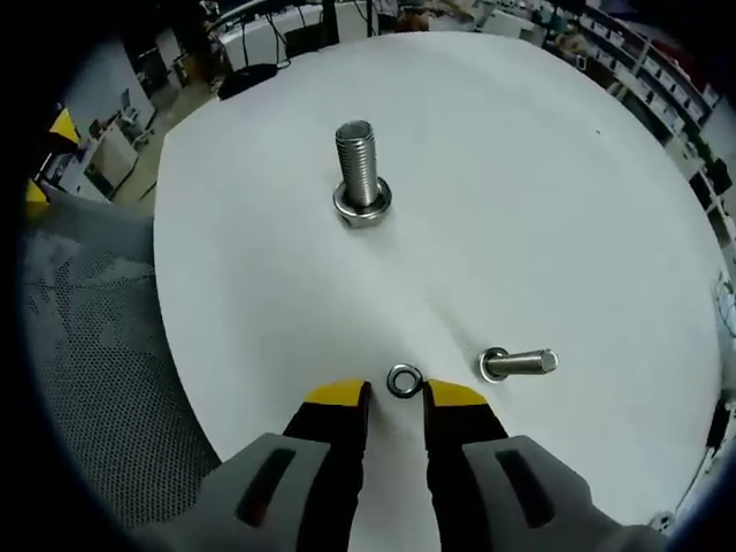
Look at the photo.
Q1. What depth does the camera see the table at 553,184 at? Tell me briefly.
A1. Looks like 17.8 cm.

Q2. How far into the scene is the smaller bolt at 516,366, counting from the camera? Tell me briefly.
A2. Estimated at 9.1 cm.

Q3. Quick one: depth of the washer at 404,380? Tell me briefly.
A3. About 12.6 cm.

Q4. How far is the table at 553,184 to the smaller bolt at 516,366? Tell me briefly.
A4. It's about 18.5 cm.

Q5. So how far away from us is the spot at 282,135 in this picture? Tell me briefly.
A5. 20.4 cm, roughly.

